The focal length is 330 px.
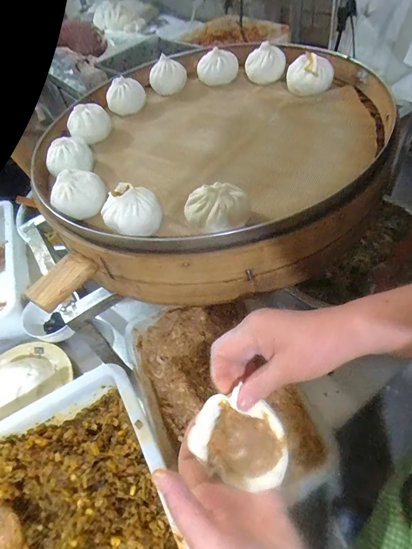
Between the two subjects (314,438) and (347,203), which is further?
(314,438)

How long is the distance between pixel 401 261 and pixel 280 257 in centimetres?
34.3

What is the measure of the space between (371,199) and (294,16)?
94.6 centimetres

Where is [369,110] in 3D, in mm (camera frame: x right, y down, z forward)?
(232, -233, 472)

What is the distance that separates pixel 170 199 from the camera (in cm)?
43.2

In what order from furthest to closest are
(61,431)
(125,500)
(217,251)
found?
(61,431) → (125,500) → (217,251)

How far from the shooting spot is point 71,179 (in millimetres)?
407

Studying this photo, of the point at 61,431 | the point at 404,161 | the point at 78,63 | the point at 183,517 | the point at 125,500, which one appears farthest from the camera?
the point at 78,63

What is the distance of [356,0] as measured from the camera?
691 mm

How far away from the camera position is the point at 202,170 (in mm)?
460

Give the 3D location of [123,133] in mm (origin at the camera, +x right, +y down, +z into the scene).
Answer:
(-136, -232, 548)

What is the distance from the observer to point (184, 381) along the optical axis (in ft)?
1.654

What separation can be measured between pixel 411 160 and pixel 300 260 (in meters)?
0.650

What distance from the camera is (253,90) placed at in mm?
565

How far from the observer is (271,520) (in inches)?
10.26

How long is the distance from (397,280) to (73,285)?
513mm

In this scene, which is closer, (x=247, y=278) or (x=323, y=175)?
(x=247, y=278)

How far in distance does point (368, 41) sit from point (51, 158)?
0.710 meters

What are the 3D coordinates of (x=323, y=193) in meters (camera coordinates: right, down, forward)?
(0.144, -0.100, 0.410)

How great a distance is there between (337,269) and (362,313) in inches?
12.70

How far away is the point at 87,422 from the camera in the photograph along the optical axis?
45.7cm

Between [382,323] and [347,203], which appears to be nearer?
[382,323]

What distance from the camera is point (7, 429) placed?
0.448 metres
